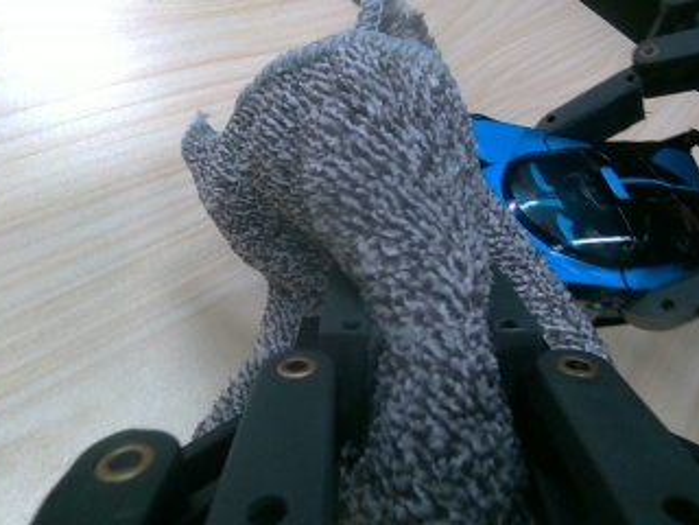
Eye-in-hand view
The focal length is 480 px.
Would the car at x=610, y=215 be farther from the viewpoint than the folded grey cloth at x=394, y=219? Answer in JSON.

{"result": true}

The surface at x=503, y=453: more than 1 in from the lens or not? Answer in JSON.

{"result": true}

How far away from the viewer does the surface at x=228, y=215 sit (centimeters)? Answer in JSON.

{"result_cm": 11.3}

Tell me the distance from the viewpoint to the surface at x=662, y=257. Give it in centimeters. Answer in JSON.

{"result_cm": 13.5}

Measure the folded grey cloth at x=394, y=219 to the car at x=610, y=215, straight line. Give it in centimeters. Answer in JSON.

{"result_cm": 9.0}

